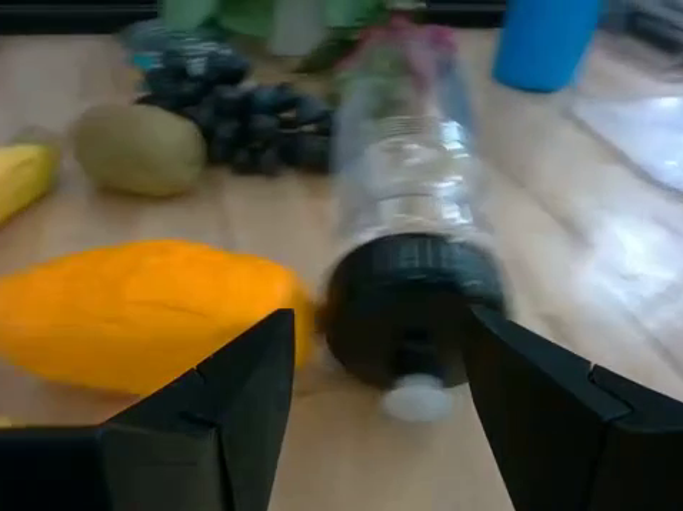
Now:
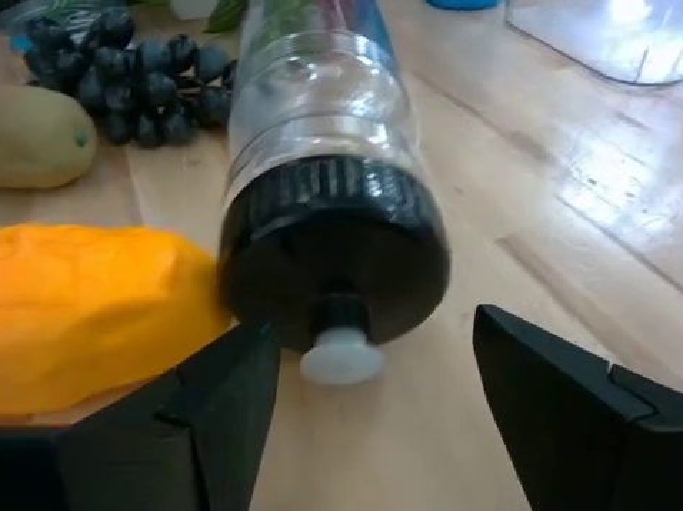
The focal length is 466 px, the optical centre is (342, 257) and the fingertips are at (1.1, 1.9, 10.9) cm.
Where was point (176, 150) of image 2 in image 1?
[266, 181]
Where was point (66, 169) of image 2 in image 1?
[175, 183]
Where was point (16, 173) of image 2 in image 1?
[135, 181]
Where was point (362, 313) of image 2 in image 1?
[437, 362]
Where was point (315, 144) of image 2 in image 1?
[414, 222]
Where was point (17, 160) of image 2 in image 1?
[139, 172]
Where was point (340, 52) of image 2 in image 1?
[437, 137]
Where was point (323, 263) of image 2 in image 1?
[416, 320]
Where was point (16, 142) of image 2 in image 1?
[142, 156]
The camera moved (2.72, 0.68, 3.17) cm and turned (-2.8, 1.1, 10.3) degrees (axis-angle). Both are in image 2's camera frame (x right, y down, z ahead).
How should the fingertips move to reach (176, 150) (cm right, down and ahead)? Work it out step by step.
Match in image 1: (266, 181)
Lens distortion: small
Without the rotation = (266, 181) rotated by (2.8, -1.1, -10.3) degrees = (242, 173)
Parallax in x = 242 - 176 = 66 px
Pixels from centre = 242 - 342 = -100 px
Depth = (focal length × move right - pixels from centre × move ahead) / parallax = (466 × 2.72 - (-100) × 3.17) / 66 = (1267.52 - (-317)) / 66 = 1584.52 / 66 = 24.0 cm
Right of the camera = (x - centre x) × depth / focal length = (176 - 342) × 24.0 / 466 = -8.5 cm
Down from the camera = (y - centre y) × depth / focal length = (150 - 257) × 24.0 / 466 = -5.5 cm
From the fingertips = (right, down, depth) - fingertips = (-8.5, -5.5, 24.0) - (1.1, 1.9, 10.9) = (-9.6, -7.4, 13.1) cm
If I closed now, would that point be between the fingertips? no
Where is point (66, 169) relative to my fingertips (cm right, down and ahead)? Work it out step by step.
Match in image 1: (175, 183)
Lens distortion: small
Without the rotation = (175, 183) rotated by (2.8, -1.1, -10.3) degrees = (151, 191)
Parallax in x = 151 - 66 = 85 px
Pixels from centre = 151 - 342 = -191 px
Depth = (focal length × move right - pixels from centre × move ahead) / parallax = (466 × 2.72 - (-191) × 3.17) / 85 = (1267.52 - (-605.47)) / 85 = 1872.99 / 85 = 22.0 cm
Right of the camera = (x - centre x) × depth / focal length = (66 - 342) × 22.0 / 466 = -13.0 cm
Down from the camera = (y - centre y) × depth / focal length = (169 - 257) × 22.0 / 466 = -4.2 cm
From the fingertips = (right, down, depth) - fingertips = (-13.0, -4.2, 22.0) - (1.1, 1.9, 10.9) = (-14.1, -6.1, 11.1) cm
If I closed now, would that point be between the fingertips? no
